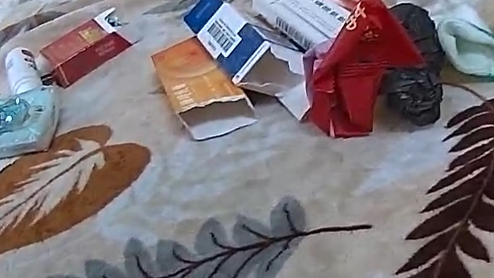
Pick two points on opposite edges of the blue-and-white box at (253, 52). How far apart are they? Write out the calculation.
Real size ≈ 3.6 cm
Endpoints: (234, 81), (265, 36)
Apparent size = sqrt((265 - 234)^2 + (81 - 36)^2) = 55 px
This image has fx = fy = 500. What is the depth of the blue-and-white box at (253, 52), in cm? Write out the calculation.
Distance = focal length * real size / apparent size = 500 * 3.6 / 55 = 32.7 cm
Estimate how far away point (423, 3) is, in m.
0.338
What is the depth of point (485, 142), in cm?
27.9
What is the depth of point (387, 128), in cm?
30.0
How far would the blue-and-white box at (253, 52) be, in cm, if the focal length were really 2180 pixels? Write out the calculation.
Distance = focal length * real size / apparent size = 2180 * 3.6 / 55 = 142.7 cm
